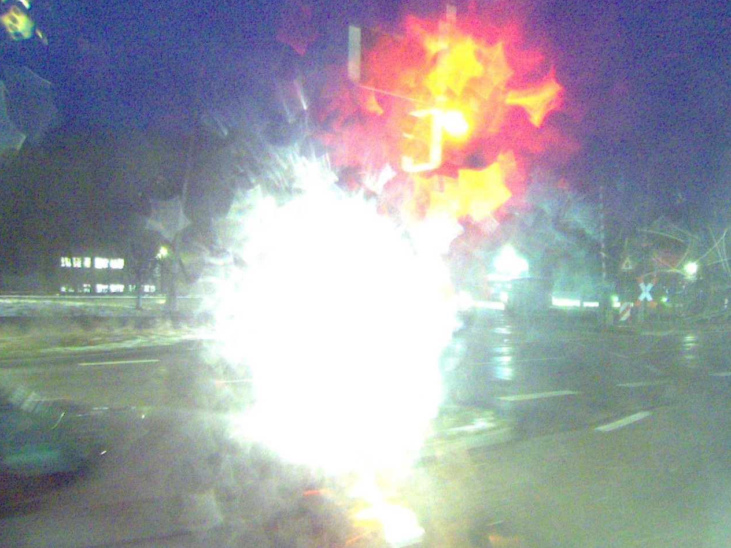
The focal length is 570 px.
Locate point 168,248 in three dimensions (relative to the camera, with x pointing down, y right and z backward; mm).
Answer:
(-1203, -9622, -27009)

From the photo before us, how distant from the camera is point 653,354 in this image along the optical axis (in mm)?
24683

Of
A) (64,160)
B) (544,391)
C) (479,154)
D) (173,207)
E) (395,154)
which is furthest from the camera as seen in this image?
(64,160)

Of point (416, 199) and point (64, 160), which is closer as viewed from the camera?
point (416, 199)

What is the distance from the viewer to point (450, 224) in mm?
6198

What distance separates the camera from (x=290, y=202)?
176 ft

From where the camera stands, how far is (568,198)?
25.9 meters

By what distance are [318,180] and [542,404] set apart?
58.4 m

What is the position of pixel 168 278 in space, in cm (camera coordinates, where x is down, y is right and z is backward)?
(20, -966, -2697)

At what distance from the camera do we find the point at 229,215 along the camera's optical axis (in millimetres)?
54374

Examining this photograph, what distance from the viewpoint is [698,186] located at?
24.0 m

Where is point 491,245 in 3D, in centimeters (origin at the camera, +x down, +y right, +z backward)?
(-28, 131, -617)

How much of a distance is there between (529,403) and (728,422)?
2.18 metres

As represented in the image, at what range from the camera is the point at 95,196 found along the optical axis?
2070 inches

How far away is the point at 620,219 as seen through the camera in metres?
25.2

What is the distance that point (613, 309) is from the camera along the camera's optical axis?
24.8 meters

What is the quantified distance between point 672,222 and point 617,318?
13.8 feet

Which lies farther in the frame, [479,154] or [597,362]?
[597,362]

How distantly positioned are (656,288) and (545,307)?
23.9 m

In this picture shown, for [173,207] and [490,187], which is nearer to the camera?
[490,187]

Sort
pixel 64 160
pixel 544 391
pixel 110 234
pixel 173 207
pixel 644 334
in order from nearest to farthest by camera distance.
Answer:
pixel 544 391 < pixel 644 334 < pixel 173 207 < pixel 64 160 < pixel 110 234

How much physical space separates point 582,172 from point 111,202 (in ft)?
138

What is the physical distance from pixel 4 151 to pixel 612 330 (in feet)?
136
